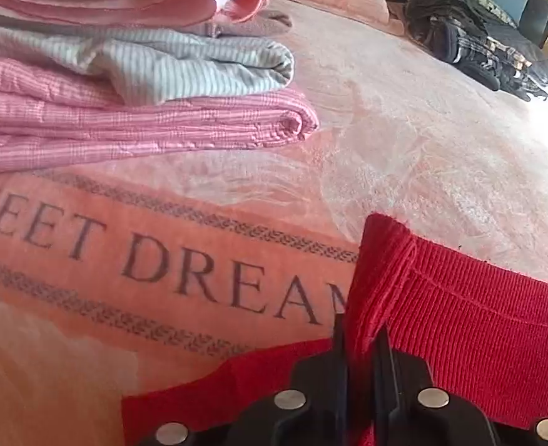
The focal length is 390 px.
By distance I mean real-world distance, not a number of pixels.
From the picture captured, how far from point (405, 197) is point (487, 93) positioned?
72.1cm

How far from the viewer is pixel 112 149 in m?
0.328

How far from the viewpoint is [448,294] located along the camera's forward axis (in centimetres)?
16.5

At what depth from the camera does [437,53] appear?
0.972 m

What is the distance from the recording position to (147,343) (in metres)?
0.233

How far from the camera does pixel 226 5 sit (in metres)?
0.262

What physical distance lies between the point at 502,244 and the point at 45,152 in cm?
50.1

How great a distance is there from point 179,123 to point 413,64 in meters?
0.705

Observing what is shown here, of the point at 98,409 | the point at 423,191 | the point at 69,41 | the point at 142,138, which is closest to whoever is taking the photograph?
the point at 98,409

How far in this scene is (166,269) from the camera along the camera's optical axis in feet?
0.902

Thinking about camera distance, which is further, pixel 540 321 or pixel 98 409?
pixel 98 409

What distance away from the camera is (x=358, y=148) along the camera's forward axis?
1.532 feet

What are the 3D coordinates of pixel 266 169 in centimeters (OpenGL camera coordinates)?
(-0.8, 5.4, -38.9)

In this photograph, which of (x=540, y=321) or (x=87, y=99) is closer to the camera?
(x=540, y=321)

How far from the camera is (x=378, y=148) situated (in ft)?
1.577

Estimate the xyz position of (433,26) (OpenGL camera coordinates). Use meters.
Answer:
(0.451, 0.597, -0.969)

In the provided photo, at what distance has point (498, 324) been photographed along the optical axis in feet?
0.521

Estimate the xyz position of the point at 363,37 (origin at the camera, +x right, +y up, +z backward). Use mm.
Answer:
(204, 463, -860)

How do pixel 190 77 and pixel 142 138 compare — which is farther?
pixel 142 138

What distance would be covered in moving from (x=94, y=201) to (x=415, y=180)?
363 mm

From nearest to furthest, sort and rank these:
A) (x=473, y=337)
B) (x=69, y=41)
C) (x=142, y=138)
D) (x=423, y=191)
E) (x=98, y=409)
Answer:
(x=473, y=337)
(x=98, y=409)
(x=69, y=41)
(x=142, y=138)
(x=423, y=191)

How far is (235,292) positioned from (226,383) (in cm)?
7.3
